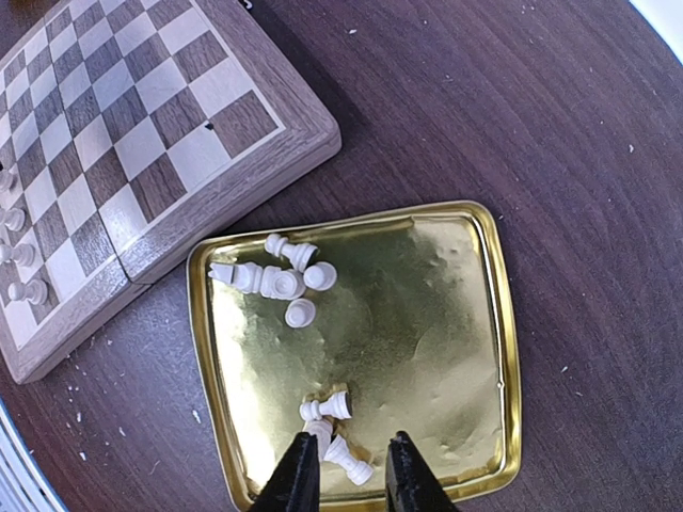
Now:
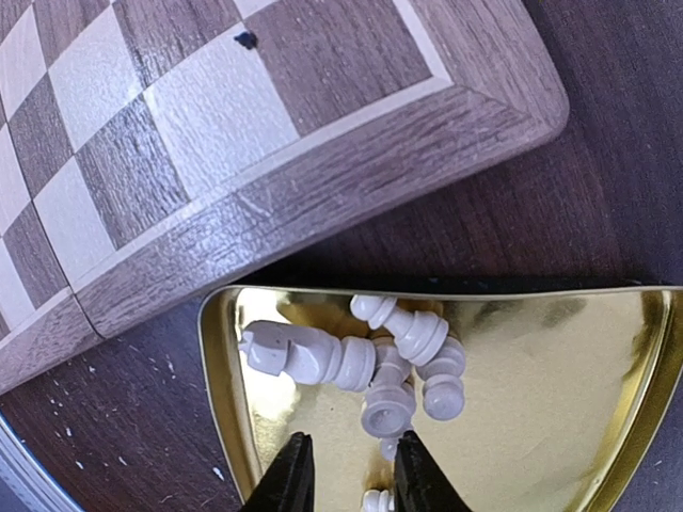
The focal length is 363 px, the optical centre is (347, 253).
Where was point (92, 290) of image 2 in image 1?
[130, 251]
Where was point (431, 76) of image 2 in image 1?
[277, 127]
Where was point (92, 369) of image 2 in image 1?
[110, 342]
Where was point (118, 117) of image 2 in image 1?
[154, 163]
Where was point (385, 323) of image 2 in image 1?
[281, 250]
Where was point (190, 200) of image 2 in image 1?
[187, 192]
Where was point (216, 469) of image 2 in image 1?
[195, 412]
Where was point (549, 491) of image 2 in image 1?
[457, 397]
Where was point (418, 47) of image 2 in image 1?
[272, 118]
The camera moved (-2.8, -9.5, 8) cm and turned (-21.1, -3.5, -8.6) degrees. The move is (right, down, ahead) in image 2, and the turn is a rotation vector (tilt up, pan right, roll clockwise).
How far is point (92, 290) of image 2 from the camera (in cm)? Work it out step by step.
In image 1: (130, 251)
Lens distortion: too large to triangulate
Depth by eye ≈ 9.0 cm
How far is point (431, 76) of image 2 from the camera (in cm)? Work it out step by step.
In image 1: (277, 127)
Lens distortion: too large to triangulate
Depth by eye ≈ 6.5 cm
